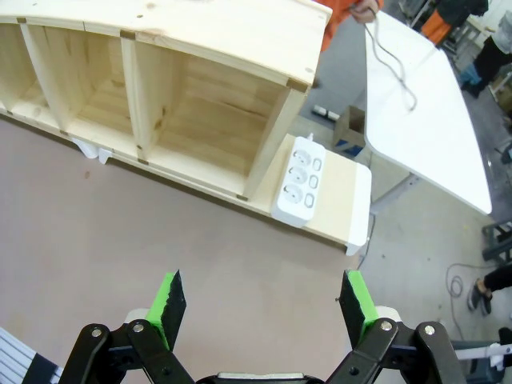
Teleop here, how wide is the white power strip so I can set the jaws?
Approximately 67 millimetres.
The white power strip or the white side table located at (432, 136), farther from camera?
It's the white side table.
